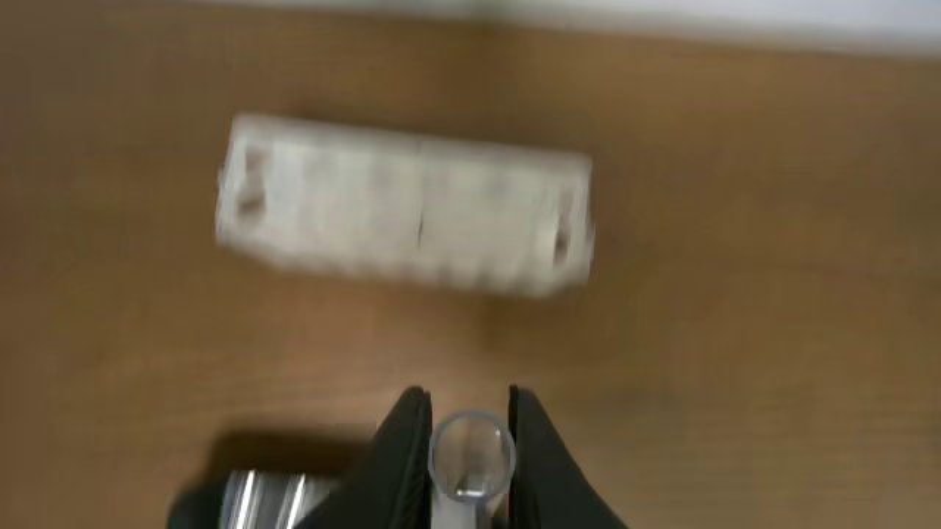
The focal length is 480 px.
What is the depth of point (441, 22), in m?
0.347
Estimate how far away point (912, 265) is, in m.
0.333
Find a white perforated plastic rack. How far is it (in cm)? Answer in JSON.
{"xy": [350, 200], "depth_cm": 24.0}
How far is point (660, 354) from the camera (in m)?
0.315
